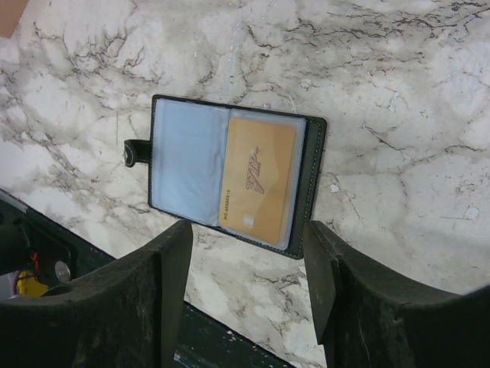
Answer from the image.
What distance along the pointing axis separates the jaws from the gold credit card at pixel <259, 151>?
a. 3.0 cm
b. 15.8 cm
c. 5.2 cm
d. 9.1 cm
d. 9.1 cm
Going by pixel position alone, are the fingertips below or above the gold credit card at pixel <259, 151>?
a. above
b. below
b. below
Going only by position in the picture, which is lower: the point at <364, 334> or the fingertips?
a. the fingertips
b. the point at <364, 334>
b. the point at <364, 334>
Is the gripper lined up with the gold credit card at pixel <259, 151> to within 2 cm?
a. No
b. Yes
a. No
